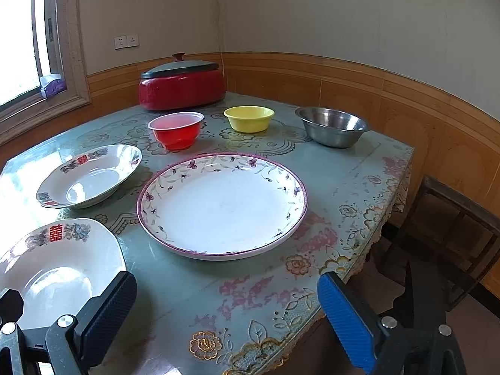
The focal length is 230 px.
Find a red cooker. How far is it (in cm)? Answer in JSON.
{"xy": [182, 87], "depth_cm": 67.2}
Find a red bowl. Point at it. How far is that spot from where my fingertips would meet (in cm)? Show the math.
Where the fingertips would meet: pixel (228, 268), depth ≈ 12.9 cm
Red bowl: pixel (177, 130), depth ≈ 41.0 cm
Forward = object depth − fingertip depth = 41.0 − 12.9 = 28.1 cm
Right of the fingertips ≈ -9.3 cm
Down from the fingertips ≈ -17.7 cm
Straight-line distance = √(forward² + right² + down²) = √(28.1² + (-9.3)² + (-17.7)²) = 34.5 cm
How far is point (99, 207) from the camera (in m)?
0.314
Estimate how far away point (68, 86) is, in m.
1.042
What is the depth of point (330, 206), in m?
0.296
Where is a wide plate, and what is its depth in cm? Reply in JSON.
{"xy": [222, 204], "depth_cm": 29.6}
